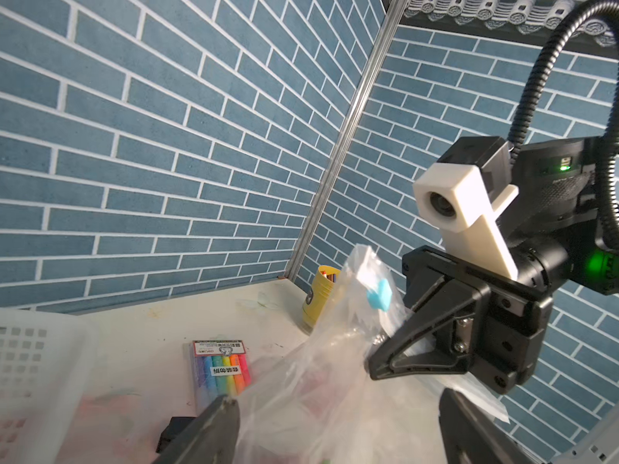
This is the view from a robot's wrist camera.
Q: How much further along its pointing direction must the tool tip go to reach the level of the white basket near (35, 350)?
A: 15.2 centimetres
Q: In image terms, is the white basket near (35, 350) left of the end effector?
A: yes
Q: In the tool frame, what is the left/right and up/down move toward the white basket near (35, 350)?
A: 34.5 centimetres to the left, 14.1 centimetres down
